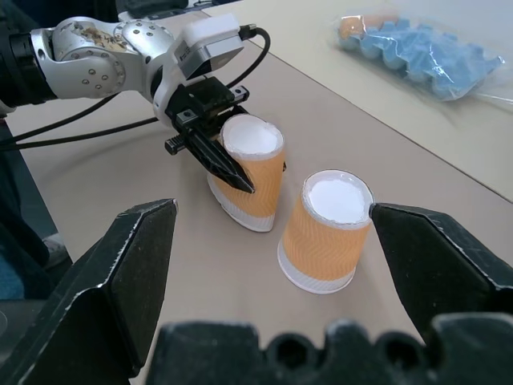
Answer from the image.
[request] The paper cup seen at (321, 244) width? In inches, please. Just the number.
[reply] 2.3
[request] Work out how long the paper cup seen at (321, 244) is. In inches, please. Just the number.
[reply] 4.0
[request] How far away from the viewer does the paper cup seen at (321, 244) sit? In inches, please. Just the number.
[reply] 9.0
